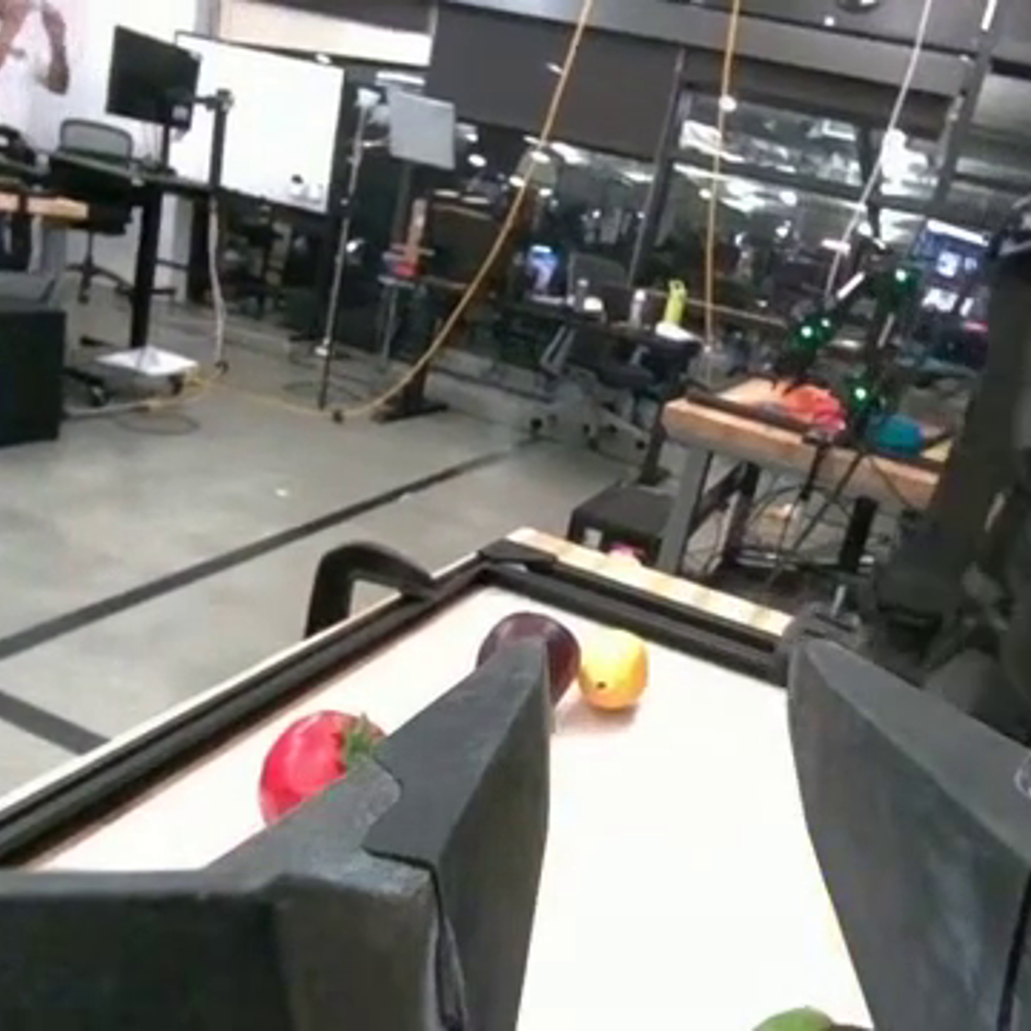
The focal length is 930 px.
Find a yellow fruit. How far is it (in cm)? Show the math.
Pixel: (617, 660)
Opposite edges: (614, 631), (614, 708)
Apparent size = 708 − 631 = 77 px
Real size ≈ 5.8 cm
Distance = focal length × real size / apparent size = 930 × 5.8 / 77 = 70.1 cm
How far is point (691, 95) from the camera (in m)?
4.064
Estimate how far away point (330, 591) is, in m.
0.755
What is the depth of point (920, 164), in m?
3.932
